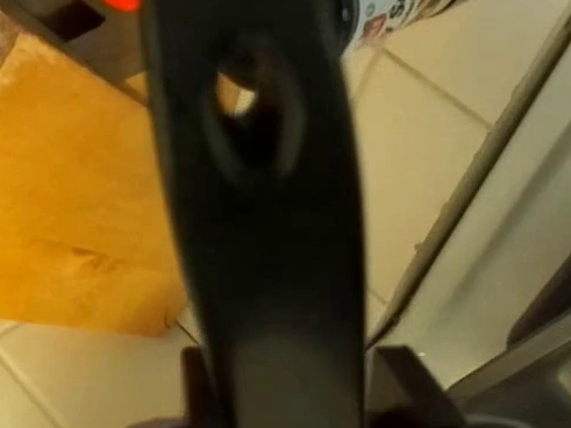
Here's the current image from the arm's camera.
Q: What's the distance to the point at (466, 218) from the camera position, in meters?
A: 0.40 m
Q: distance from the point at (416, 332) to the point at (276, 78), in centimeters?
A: 35 cm
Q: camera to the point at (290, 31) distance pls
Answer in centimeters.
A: 11 cm
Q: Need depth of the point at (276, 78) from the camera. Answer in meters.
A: 0.11 m
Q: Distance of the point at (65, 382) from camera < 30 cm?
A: no
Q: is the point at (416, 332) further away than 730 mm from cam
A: no
